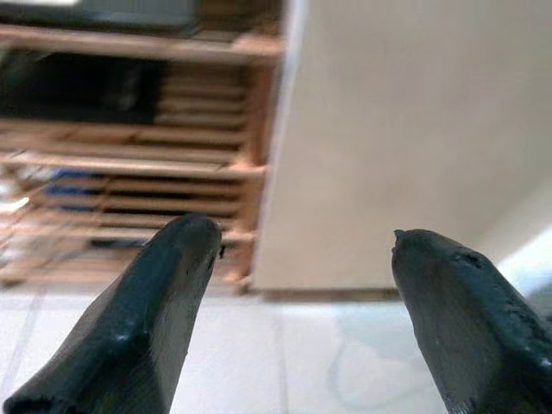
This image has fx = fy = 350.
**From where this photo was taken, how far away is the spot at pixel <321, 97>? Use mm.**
383 millimeters

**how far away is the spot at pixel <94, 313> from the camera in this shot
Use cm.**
6 centimeters

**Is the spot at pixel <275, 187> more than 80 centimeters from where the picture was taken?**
no

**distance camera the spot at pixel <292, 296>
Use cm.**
88 centimeters

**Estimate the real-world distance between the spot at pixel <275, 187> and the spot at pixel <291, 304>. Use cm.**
45 centimeters

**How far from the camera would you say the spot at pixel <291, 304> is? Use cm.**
87 centimeters

